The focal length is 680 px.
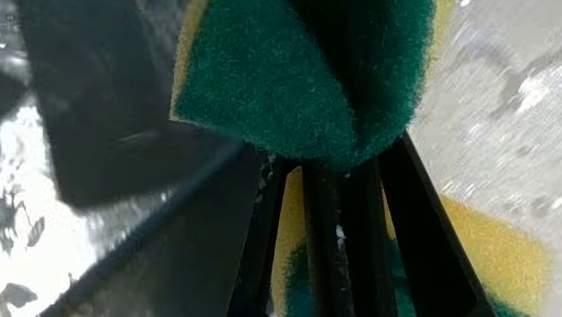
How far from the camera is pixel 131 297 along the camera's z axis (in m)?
0.500

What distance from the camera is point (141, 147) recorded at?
0.538 meters

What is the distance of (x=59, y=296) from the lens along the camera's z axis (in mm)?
503

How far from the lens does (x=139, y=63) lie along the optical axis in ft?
1.787

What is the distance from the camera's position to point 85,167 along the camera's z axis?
1.702 feet

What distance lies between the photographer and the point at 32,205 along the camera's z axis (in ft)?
1.641

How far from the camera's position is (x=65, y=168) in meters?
0.513

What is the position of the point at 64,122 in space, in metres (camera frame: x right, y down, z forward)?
(-0.166, -0.027, 0.515)

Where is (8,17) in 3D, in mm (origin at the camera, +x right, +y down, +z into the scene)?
(-205, -106, 503)

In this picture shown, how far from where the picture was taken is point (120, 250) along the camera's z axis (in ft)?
1.722

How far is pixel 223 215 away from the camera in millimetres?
529

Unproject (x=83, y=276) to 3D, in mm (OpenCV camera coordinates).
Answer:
(-149, 89, 511)
